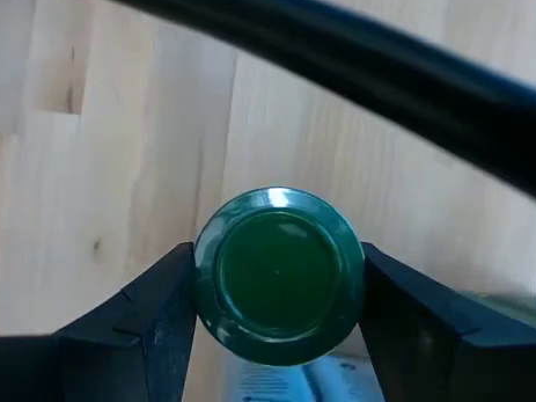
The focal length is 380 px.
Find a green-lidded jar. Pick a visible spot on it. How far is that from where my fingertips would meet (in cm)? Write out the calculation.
Where the fingertips would meet: pixel (274, 259), depth ≈ 10.9 cm
Green-lidded jar: pixel (277, 247), depth ≈ 8.7 cm
Forward = object depth - fingertip depth = 8.7 - 10.9 = -2.2 cm
Right of the fingertips ≈ -0.1 cm
Down from the fingertips ≈ -0.6 cm
Distance = sqrt(forward^2 + right^2 + down^2) = sqrt((-2.2)^2 + (-0.1)^2 + (-0.6)^2) = 2.3 cm
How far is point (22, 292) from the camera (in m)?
0.265
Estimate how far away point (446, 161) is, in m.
0.217
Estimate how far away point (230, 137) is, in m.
0.223
